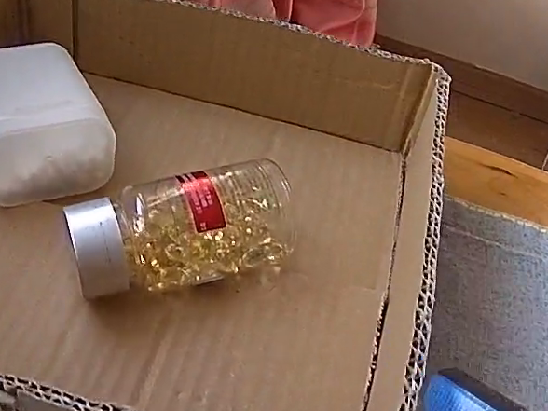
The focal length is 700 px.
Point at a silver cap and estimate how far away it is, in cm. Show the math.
Location: (98, 249)
Endpoints: (87, 200), (109, 294)
Size in the image = sqrt((109 - 87)**2 + (294 - 200)**2) = 97 px
Physical size ~ 3.8 cm
Depth = focal length * physical size / size in the image = 700 * 3.8 / 97 = 27.4 cm
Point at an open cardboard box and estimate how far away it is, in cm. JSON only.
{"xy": [212, 92], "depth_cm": 40.0}
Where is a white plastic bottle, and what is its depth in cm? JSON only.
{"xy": [36, 122], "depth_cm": 30.5}
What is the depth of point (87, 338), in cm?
28.3
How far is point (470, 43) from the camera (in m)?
1.376
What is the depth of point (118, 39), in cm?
39.4
